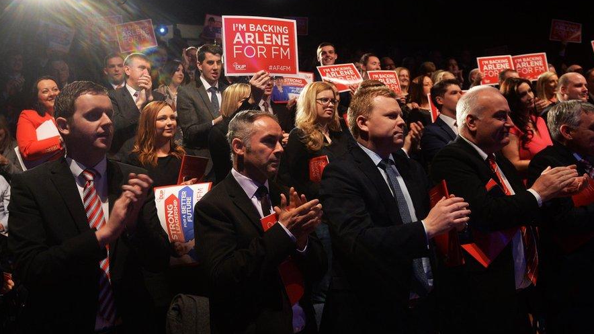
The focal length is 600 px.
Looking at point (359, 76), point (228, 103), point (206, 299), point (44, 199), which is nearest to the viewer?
point (44, 199)

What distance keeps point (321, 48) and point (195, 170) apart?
3848mm

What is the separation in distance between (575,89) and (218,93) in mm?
3957

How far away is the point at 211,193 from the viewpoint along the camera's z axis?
112 inches

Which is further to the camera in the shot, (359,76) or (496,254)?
(359,76)

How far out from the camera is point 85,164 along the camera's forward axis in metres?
2.71

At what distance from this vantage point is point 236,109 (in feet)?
15.9

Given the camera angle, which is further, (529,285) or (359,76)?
(359,76)

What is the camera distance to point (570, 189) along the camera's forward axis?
329 cm

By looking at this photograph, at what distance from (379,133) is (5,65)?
6.59m

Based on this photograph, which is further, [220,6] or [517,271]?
[220,6]

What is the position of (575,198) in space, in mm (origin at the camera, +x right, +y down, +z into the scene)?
(1807, 205, 3892)

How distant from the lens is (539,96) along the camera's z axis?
24.2 feet

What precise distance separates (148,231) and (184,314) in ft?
1.95

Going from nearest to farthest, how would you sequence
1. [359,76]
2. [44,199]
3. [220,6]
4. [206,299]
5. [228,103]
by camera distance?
[44,199]
[206,299]
[228,103]
[359,76]
[220,6]

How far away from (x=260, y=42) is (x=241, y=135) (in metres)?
2.30

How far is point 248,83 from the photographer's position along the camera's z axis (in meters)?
5.04

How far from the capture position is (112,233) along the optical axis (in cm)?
245

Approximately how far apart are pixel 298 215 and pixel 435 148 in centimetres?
266

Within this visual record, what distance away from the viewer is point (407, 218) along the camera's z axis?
3.12 m

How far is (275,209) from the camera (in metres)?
2.63

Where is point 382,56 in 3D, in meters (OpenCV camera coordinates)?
(1.92, -2.49, 13.51)

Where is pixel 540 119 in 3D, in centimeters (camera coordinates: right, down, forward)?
(232, -45, 570)
